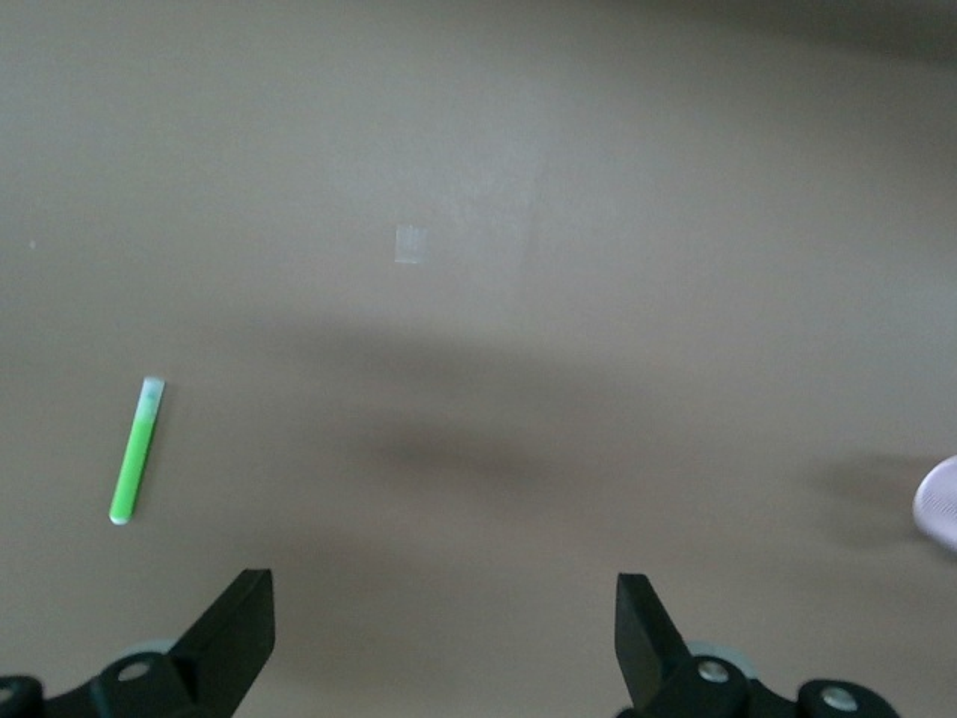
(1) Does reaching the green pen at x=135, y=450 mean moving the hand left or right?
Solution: left
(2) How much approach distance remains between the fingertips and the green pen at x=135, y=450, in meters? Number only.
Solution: 0.326
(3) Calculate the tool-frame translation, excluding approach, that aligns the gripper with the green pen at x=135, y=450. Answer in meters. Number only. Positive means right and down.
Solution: [-0.289, 0.040]
